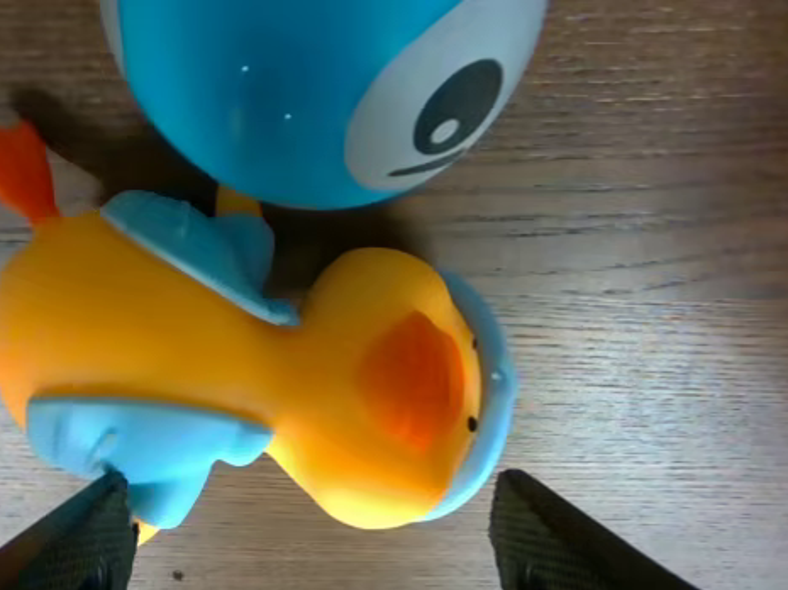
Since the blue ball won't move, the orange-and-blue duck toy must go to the right in the image to meet it.
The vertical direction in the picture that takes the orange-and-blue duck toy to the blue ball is up.
